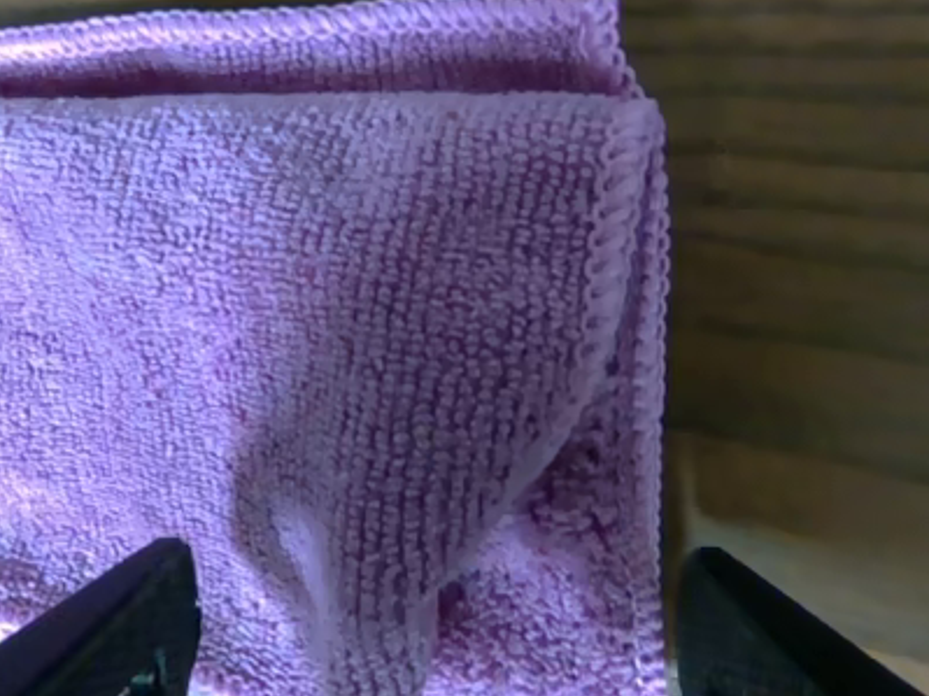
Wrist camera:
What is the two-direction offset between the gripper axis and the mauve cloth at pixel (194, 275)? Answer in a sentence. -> It needs 3.1 cm to the left and 3.6 cm up.
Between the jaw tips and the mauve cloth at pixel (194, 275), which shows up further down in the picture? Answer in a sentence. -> In the picture, the jaw tips appear further down.
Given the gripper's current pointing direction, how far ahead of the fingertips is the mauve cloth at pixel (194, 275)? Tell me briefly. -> About 2.2 cm.
